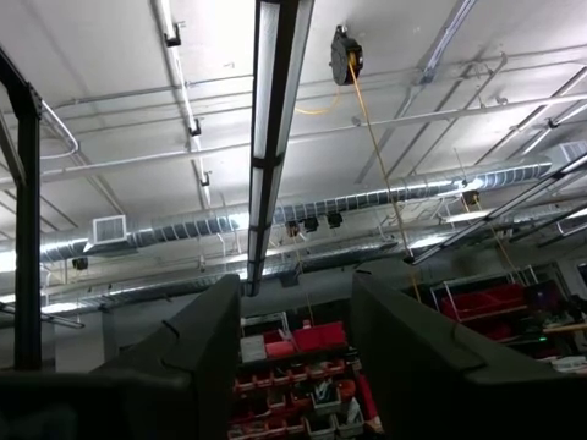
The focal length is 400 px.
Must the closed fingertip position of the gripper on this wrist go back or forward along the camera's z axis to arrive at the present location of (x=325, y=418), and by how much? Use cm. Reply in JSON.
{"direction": "forward", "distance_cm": 196.8}

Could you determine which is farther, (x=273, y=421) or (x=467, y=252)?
(x=467, y=252)

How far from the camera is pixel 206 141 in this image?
310.6 cm

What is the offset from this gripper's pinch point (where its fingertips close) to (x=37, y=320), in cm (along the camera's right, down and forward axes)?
(-44.8, 15.7, 53.6)

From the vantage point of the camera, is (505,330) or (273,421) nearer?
(273,421)

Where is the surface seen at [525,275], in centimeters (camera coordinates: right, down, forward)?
(276.8, 67.1, 500.5)

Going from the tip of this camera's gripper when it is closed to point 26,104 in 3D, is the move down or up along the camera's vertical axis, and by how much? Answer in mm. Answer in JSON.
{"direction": "up", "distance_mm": 257}

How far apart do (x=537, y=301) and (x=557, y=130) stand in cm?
171.0

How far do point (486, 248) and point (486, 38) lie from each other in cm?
320.2

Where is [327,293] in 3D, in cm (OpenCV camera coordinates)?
(39.3, 90.3, 488.3)

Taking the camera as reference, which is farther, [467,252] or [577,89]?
[467,252]

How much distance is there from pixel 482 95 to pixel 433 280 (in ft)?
7.95

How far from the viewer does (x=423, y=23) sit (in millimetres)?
2503

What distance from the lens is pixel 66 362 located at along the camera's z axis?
176.51 inches

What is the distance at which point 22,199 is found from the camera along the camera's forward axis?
2.289ft

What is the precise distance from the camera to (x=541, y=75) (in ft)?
10.80

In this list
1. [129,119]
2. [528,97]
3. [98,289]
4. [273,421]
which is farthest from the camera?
[98,289]

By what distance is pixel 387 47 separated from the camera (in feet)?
8.56

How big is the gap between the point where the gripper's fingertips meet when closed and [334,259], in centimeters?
488.6

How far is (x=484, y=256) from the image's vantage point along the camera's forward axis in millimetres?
5234

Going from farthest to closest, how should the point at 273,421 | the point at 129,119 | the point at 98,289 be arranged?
the point at 98,289 > the point at 129,119 > the point at 273,421

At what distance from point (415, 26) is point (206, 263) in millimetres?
3420

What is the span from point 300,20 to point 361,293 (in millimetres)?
1414

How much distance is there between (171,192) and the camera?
3679mm

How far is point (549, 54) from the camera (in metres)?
3.09

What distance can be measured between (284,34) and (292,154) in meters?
2.11

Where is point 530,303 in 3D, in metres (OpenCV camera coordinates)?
(2.337, 0.834, 4.137)
